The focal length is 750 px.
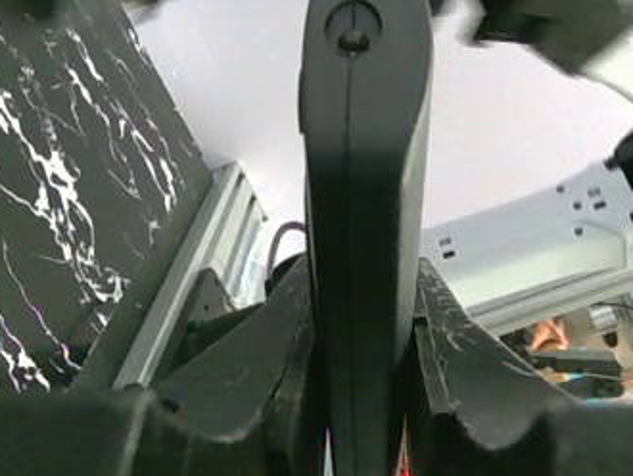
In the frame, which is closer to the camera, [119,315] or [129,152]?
[119,315]

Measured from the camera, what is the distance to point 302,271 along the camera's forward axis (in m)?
0.133

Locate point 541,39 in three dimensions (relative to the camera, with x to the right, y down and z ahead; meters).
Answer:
(0.090, -0.079, 0.288)

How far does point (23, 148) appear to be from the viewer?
18.83 inches

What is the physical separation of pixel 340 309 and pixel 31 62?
0.490m

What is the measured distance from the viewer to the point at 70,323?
0.465m

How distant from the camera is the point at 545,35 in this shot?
28.6 cm

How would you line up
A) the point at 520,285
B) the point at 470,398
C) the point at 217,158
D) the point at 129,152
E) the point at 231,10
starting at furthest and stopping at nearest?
the point at 217,158 > the point at 231,10 > the point at 129,152 > the point at 520,285 > the point at 470,398

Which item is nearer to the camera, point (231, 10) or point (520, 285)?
point (520, 285)

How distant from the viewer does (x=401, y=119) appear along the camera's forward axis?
0.072 metres

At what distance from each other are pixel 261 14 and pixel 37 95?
0.307 metres

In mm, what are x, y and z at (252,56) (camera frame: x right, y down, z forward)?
(-67, -191, 780)

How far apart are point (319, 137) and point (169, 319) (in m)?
0.512

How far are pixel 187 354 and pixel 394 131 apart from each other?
0.511 m

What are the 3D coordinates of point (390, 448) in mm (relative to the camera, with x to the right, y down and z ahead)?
(11, 30, 108)

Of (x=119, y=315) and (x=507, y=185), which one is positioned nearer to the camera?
(x=119, y=315)

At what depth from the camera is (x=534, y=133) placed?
802 mm

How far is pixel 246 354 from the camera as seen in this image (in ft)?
0.314

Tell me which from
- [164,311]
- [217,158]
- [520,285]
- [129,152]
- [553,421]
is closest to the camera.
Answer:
[553,421]

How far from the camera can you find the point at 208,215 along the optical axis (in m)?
0.724

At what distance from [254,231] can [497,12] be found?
0.559m

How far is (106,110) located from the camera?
599 millimetres

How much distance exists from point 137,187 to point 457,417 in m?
0.559
